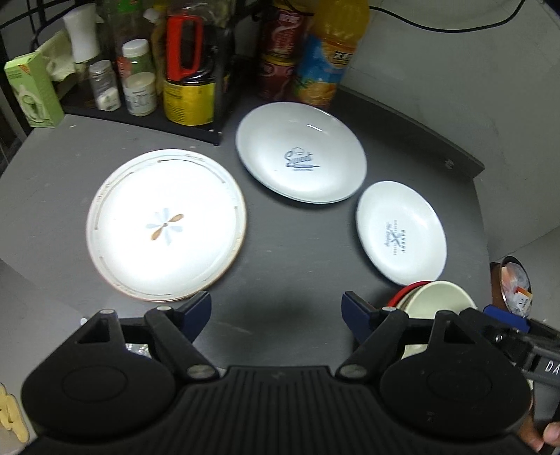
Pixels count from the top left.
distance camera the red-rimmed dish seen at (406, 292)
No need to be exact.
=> About 26 centimetres
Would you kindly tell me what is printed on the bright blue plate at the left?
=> The plate at the left is actually white, with a small brown and pale blue design near its middle.
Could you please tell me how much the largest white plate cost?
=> I'm afraid the photo can't show what the plate cost.
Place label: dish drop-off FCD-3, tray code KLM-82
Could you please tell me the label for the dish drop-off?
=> It's FCD-3.
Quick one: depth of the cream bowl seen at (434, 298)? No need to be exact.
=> About 25 centimetres
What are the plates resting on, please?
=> A dark grey, flat surface
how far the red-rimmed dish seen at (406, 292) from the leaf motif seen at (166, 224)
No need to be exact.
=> About 29 centimetres
